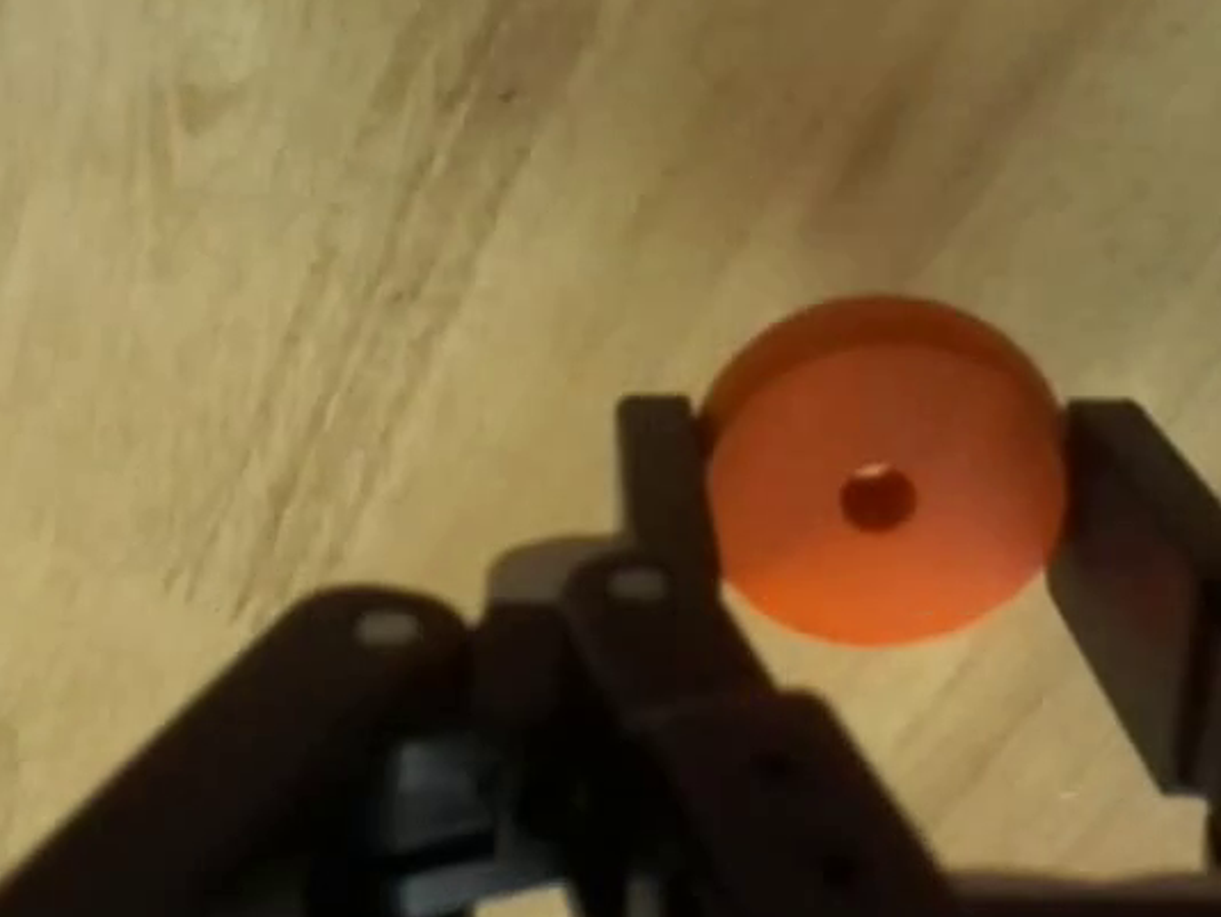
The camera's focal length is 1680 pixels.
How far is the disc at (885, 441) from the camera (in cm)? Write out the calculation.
Actual size ≈ 3.5 cm
Edges: (877, 297), (897, 646)
Size in pixels = sqrt((897 - 877)^2 + (646 - 297)^2) = 350 px
Distance from the camera = focal length * actual size / size in pixels = 1680 * 3.5 / 350 = 16.8 cm
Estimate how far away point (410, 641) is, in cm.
11.6
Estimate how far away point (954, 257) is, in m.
0.198
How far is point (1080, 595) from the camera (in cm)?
16.0
